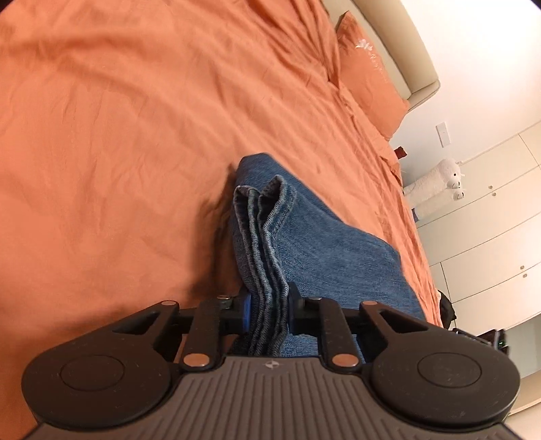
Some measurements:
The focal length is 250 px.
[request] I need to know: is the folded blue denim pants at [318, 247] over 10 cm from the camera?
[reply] yes
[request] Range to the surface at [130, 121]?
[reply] Somewhere near 15.0 cm.
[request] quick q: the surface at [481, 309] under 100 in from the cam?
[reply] yes
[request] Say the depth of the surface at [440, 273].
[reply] Maybe 192.7 cm.
